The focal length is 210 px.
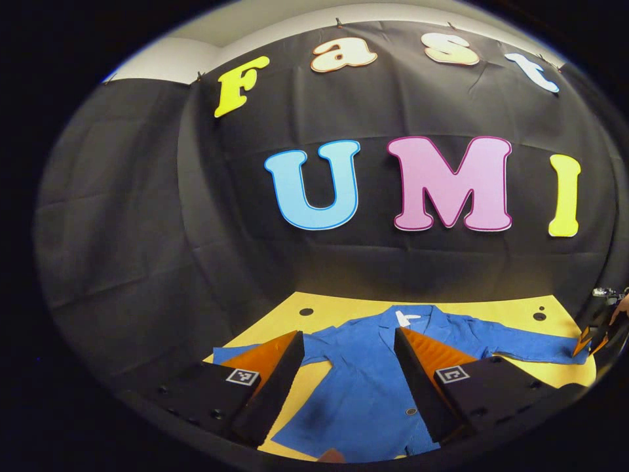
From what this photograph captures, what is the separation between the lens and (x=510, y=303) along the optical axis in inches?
18.99

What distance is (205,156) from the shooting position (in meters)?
0.82

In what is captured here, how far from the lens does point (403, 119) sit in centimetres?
49.9

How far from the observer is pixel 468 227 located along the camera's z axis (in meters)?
0.48

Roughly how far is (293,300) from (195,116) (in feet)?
3.71

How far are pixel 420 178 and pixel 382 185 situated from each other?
4.80 inches

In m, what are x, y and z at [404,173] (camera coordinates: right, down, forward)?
(0.252, -0.208, 0.537)

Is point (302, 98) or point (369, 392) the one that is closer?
point (369, 392)

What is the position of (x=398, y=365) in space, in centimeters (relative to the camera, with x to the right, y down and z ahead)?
(20.8, 39.1, 42.2)

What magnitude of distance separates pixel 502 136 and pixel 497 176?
0.458 feet

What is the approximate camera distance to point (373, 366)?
1.433ft

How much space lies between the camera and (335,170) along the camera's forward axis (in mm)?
634

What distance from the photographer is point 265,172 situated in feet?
2.46

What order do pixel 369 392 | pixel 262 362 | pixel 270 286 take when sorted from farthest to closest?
pixel 270 286 > pixel 369 392 > pixel 262 362

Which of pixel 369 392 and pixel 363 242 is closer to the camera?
pixel 369 392

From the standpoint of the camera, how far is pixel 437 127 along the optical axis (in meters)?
0.45

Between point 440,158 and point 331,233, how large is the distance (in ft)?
1.49
